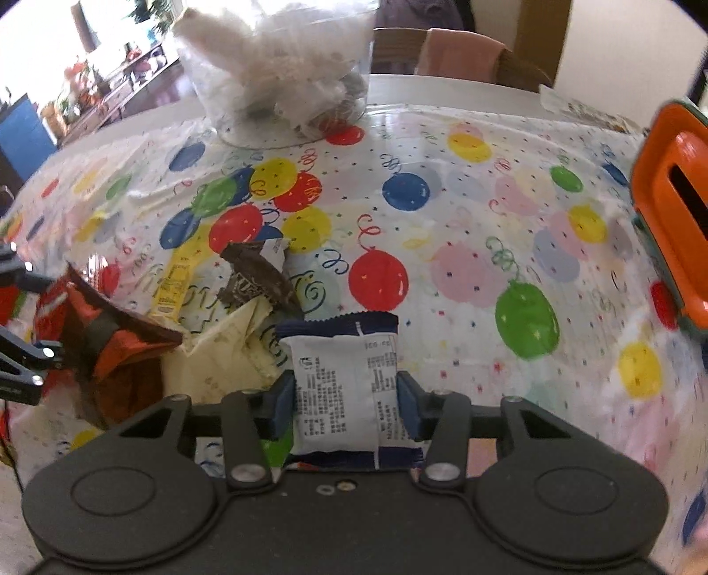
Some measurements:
Of the surface at (497, 227) and the surface at (593, 313), the more distant from the viewpoint is the surface at (497, 227).
From the viewpoint of this photo, the surface at (392, 462) is 12.6 centimeters away.
The surface at (261, 233) is at a depth of 24.4 centimeters.
The range from the camera to the surface at (359, 288) is 21.2 centimeters.
The camera sees the surface at (617, 239) at a depth of 22.0 centimeters.
